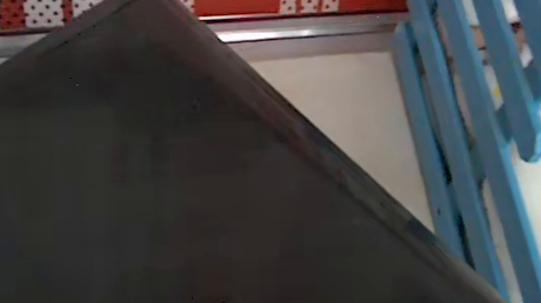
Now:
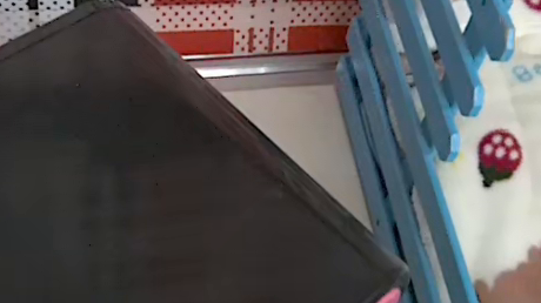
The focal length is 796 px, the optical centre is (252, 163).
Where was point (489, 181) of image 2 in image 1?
out of view
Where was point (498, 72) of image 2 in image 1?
out of view
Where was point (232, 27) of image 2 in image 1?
out of view
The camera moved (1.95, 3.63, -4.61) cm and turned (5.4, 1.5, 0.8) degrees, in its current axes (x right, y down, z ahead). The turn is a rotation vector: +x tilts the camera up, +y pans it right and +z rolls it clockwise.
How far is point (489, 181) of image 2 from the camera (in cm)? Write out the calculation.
Match in image 1: out of view, so can't triangulate
Depth by eye ≈ 48.0 cm
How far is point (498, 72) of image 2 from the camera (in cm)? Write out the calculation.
Match in image 1: out of view, so can't triangulate
Depth by eye ≈ 52.4 cm
